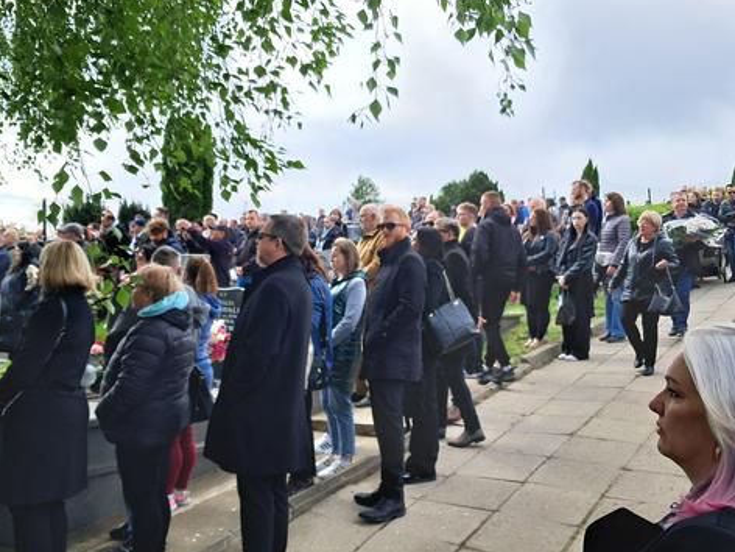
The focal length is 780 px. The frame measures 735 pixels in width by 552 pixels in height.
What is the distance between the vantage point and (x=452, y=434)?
23.5 ft

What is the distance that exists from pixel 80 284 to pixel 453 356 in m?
3.22

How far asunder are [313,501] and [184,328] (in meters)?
1.87

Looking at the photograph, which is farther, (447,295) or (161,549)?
(447,295)

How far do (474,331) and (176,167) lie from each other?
2.55 m

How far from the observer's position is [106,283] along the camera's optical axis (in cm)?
452

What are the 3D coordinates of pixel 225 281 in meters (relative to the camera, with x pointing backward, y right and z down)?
(-14.01, -2.54, 0.09)

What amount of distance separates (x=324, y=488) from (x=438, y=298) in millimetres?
1639

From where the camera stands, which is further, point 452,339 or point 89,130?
point 452,339

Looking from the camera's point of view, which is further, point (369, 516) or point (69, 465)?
point (369, 516)

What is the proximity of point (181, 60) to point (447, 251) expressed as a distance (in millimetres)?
3524

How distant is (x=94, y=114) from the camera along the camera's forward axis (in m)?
3.92

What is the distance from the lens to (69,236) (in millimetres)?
7060

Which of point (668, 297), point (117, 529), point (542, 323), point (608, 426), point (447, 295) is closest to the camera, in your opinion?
point (117, 529)

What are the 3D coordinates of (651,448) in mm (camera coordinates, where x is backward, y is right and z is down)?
(-6526, 2371, 1434)

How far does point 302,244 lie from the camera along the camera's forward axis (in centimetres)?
424

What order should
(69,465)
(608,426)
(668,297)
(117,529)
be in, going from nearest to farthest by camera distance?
(69,465), (117,529), (608,426), (668,297)

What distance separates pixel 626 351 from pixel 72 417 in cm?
820

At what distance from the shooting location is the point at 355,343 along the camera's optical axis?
5.91m

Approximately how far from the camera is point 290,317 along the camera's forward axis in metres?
4.01

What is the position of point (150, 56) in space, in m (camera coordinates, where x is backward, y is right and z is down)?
(-4.15, -1.15, -1.16)

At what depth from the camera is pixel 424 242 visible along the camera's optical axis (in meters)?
6.10

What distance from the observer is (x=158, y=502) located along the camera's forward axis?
4271mm
